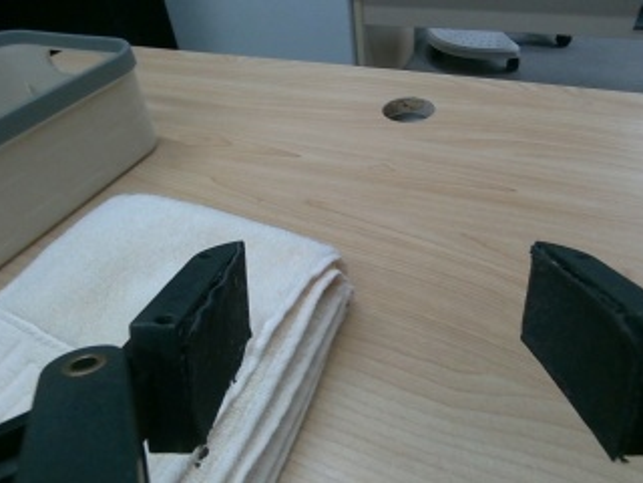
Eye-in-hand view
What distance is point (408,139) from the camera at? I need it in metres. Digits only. 0.368
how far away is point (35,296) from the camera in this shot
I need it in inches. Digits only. 8.6
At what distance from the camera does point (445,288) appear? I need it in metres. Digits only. 0.247
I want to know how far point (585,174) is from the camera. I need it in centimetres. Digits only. 30.5
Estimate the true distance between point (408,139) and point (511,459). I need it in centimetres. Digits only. 26.1
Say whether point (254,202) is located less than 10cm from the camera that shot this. No
